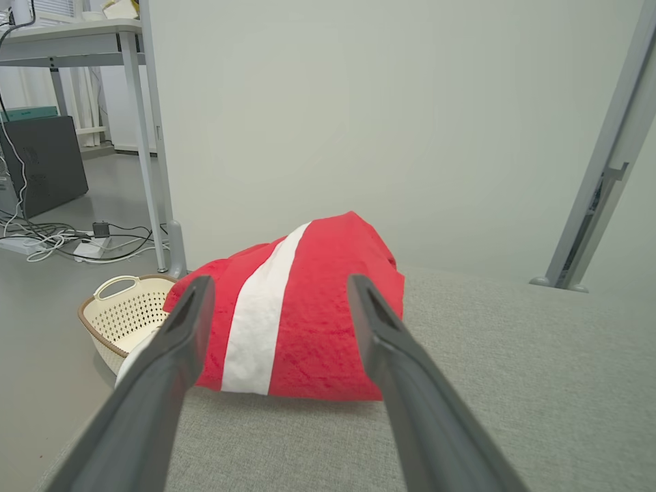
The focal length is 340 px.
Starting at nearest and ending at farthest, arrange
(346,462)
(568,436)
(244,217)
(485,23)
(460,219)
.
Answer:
(346,462) → (568,436) → (485,23) → (460,219) → (244,217)

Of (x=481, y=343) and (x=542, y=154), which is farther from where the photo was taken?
(x=542, y=154)

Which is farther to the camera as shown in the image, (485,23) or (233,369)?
(485,23)

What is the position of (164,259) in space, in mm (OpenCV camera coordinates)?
(-584, 46, 1140)

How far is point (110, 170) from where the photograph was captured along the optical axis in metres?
2.597

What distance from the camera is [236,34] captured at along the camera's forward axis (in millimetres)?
740

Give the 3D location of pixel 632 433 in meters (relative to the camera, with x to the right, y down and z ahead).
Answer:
(0.229, 0.141, 0.259)

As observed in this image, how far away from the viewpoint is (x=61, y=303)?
94.4 centimetres

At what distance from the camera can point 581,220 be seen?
0.745 meters

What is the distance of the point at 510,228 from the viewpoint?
78.0 cm

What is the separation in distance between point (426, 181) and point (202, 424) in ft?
2.235

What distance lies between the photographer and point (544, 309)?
1.388 ft

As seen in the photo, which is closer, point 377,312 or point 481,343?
point 377,312

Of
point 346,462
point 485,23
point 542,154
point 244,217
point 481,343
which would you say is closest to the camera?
point 346,462

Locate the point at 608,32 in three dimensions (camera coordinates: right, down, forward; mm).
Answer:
(483, -369, 618)

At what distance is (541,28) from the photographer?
636mm

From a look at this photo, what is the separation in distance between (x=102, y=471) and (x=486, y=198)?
82.2 cm

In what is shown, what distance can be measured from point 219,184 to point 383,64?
1.602ft

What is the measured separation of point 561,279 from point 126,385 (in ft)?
3.088

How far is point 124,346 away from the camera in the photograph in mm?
766

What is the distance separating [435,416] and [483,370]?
0.287 m

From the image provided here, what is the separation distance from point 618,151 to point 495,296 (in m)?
0.476

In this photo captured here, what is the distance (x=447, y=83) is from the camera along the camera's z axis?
70.0cm
